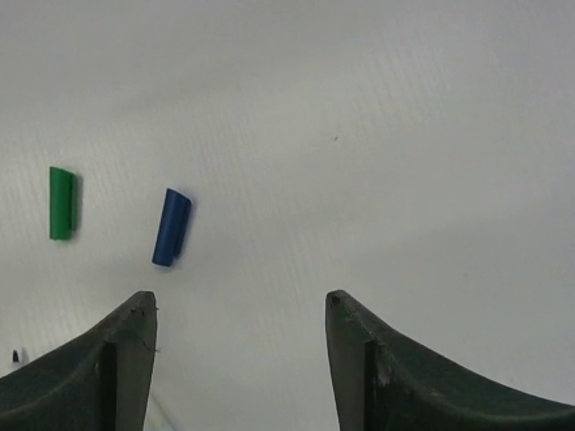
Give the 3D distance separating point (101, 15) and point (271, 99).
116 millimetres.
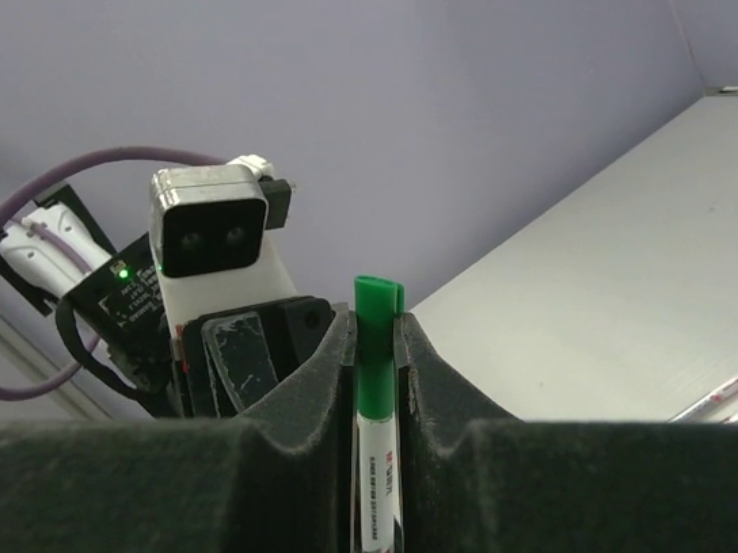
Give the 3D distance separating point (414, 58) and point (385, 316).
654 millimetres.
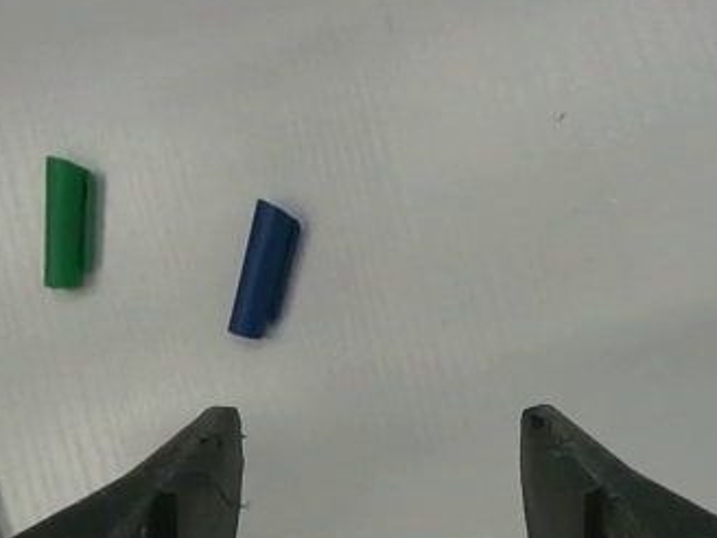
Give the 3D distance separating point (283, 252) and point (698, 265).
122 millimetres.
